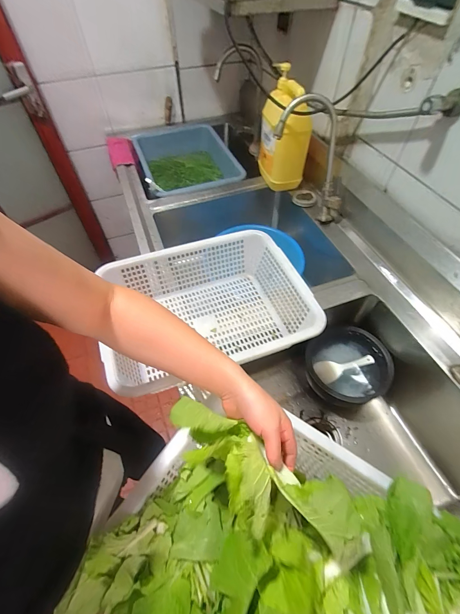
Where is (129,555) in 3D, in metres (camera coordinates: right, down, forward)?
(-0.133, 0.328, 0.367)

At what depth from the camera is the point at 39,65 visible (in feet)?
3.83

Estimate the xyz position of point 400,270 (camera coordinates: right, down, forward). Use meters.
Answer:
(0.473, -0.099, 0.815)

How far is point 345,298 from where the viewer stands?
79.1cm

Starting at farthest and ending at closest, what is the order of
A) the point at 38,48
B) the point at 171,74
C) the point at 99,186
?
the point at 99,186 > the point at 171,74 > the point at 38,48

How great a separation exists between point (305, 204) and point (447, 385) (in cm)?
70.8

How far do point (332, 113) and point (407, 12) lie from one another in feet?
0.78

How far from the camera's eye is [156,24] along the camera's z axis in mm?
1184

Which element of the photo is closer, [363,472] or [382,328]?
[363,472]

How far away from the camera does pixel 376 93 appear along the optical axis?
33.63 inches

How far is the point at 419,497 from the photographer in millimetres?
382

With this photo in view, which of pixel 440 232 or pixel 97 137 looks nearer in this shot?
pixel 440 232

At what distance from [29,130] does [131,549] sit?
1.59 meters

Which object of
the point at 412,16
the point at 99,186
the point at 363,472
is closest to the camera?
the point at 363,472

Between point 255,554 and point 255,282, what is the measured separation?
60.2cm

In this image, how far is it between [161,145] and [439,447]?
1.60m

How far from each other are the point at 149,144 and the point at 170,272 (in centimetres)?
100.1

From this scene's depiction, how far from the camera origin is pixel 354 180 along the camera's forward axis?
94.0cm

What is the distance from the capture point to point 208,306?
2.523 ft

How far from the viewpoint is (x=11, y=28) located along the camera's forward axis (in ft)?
3.44

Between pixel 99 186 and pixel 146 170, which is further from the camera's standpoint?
pixel 99 186

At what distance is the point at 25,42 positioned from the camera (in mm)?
1107

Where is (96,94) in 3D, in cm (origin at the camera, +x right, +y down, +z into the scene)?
(-58.5, -92.1, 130.7)
